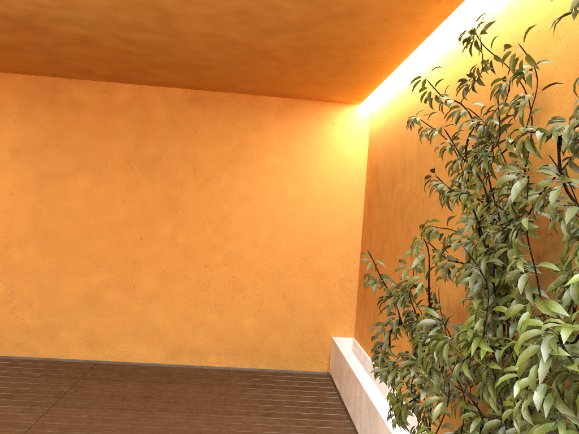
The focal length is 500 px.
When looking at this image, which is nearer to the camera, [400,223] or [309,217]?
[400,223]

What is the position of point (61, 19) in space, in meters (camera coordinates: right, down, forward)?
(-1.63, -1.41, 3.58)

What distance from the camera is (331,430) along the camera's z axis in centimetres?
405

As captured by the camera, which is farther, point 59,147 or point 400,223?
point 59,147

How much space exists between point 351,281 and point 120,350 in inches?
103

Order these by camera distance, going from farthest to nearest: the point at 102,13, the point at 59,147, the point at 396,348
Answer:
the point at 59,147
the point at 396,348
the point at 102,13

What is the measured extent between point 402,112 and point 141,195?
2.87m

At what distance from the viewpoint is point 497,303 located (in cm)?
174

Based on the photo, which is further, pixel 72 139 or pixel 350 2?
pixel 72 139

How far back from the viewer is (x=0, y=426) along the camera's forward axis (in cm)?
369

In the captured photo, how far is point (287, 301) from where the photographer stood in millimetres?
5547

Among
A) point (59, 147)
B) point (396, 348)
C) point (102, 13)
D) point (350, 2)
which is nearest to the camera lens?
point (350, 2)

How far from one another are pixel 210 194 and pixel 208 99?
1034 mm

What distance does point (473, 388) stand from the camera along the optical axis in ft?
8.65

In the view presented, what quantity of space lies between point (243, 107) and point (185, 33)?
183 cm

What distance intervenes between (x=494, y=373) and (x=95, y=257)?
4.61 metres

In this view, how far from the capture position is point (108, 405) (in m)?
4.22

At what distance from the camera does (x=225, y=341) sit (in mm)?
5506

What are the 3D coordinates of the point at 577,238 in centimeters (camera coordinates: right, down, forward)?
(90, 7, 157)

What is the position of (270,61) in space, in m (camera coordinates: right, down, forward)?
(-0.16, -1.31, 4.21)

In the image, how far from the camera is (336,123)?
556 centimetres

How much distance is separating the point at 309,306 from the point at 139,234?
201 cm

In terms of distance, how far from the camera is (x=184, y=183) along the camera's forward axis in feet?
17.9
